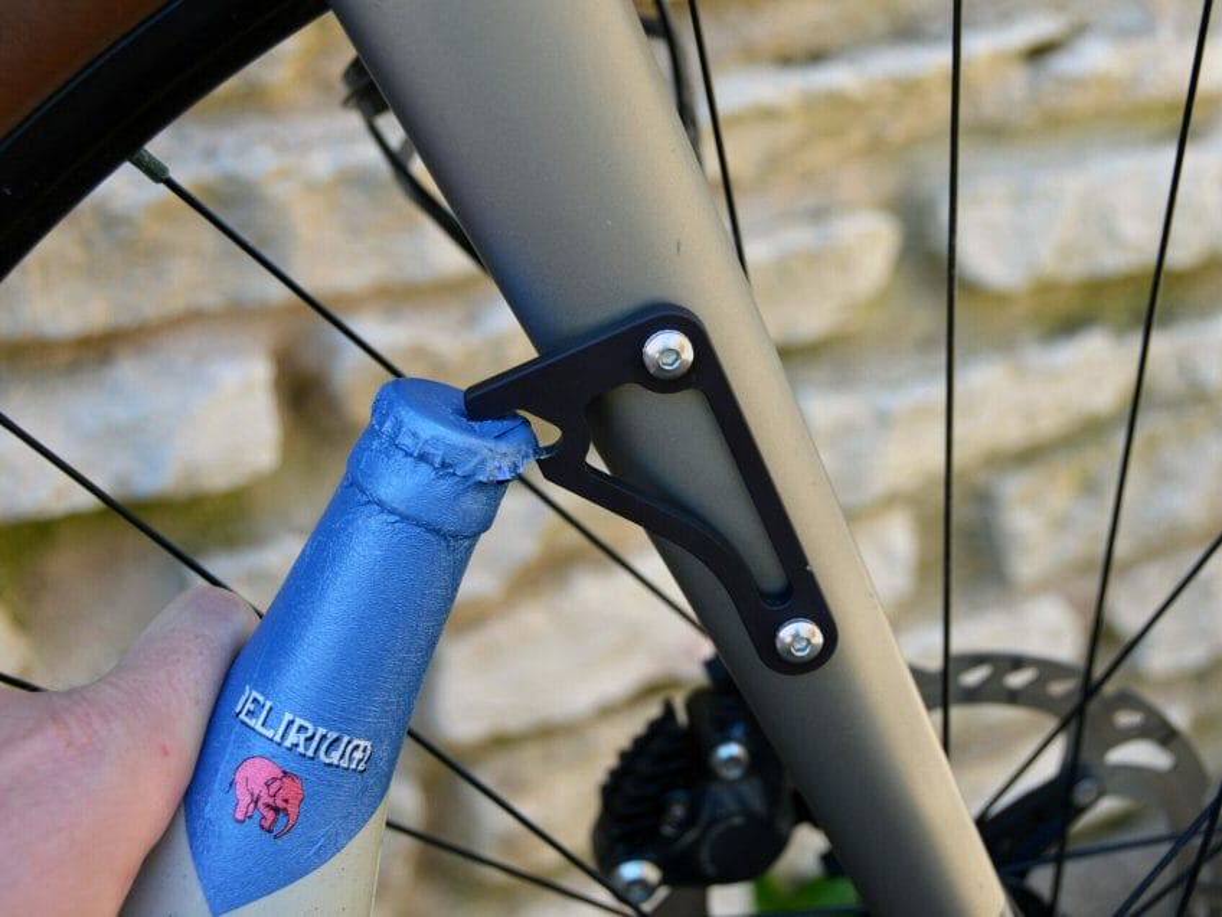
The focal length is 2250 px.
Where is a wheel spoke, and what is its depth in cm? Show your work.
Position in the image: (381, 358)
Endpoints: (134, 154), (701, 626)
Apparent size = √((701 - 134)² + (626 - 154)²) = 738 px
Actual size ≈ 17.3 cm
Depth = focal length × actual size / apparent size = 2250 × 17.3 / 738 = 52.7 cm
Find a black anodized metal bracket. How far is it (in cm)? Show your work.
Position in the image: (662, 518)
Endpoints: (558, 353), (835, 645)
Apparent size = √((835 - 558)² + (645 - 353)²) = 402 px
Actual size ≈ 7.8 cm
Depth = focal length × actual size / apparent size = 2250 × 7.8 / 402 = 43.7 cm
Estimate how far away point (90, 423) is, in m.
0.737
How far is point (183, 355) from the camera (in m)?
0.758
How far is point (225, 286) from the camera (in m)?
0.750
